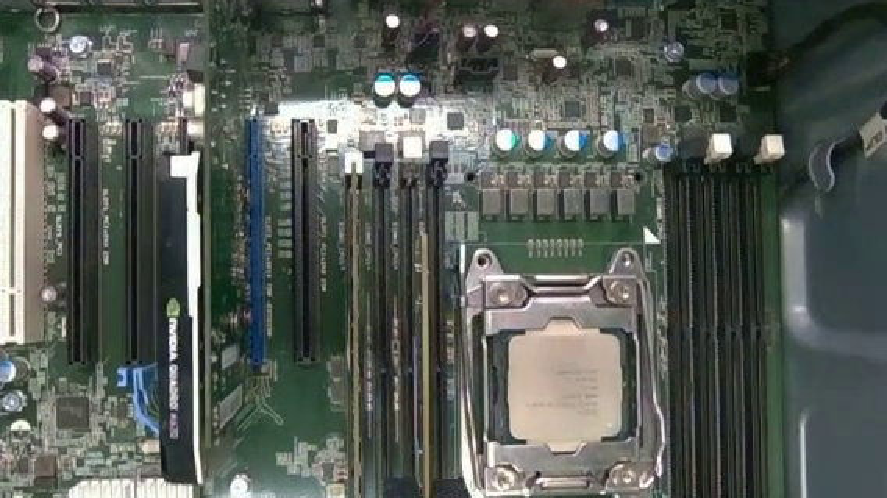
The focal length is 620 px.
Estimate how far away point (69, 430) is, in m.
0.23
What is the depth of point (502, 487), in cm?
23.1
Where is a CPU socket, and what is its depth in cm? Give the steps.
Location: (562, 383)
Opposite edges: (556, 275), (564, 493)
Span in pixels = √((564 − 556)² + (493 − 275)²) = 218 px
Real span ≈ 8.2 cm
Distance = focal length × real span ÷ span in pixels = 620 × 8.2 ÷ 218 = 23.3 cm
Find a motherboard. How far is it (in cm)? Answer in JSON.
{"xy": [280, 74], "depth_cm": 23.5}
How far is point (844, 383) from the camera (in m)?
0.21
